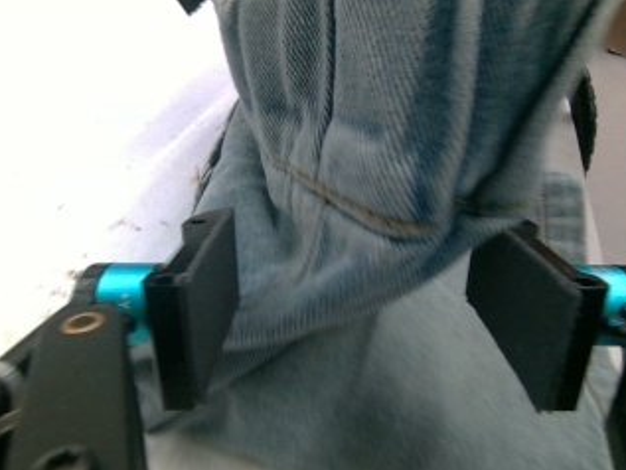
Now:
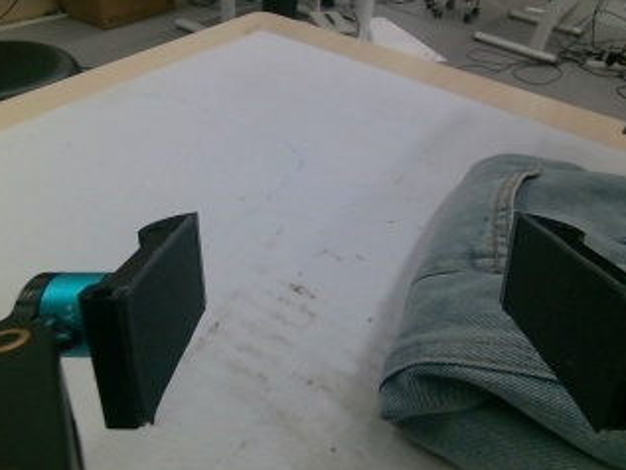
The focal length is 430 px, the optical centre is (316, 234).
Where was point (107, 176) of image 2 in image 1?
out of view
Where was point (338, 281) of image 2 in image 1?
[135, 256]
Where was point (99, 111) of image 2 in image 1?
out of view
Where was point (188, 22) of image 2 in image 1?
out of view
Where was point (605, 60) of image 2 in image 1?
out of view
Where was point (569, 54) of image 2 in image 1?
out of view
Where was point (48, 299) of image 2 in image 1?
on the gripper
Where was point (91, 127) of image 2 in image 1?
out of view
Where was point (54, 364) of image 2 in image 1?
on the gripper
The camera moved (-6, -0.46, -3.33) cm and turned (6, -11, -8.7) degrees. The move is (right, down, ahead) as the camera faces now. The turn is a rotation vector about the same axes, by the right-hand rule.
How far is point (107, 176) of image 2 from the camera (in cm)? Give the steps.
Same point in image 1: out of view, so can't triangulate
Depth by eye: about 29.0 cm
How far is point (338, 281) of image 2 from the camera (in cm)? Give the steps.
Same point in image 1: (135, 256)
Lens distortion: small
Corrected for the turn = (135, 256) rotated by (-6, 11, 8.7) degrees = (220, 279)
Disparity in x = 220 - 338 = -118 px
Pixels from centre = 220 - 316 = -96 px
Depth = (focal length * move right - pixels from centre * move ahead) / disparity = (430 * (-6) - (-96) * (-3.33)) / (-118) = (-2580 - 319.68) / (-118) = -2899.68 / (-118) = 24.6 cm
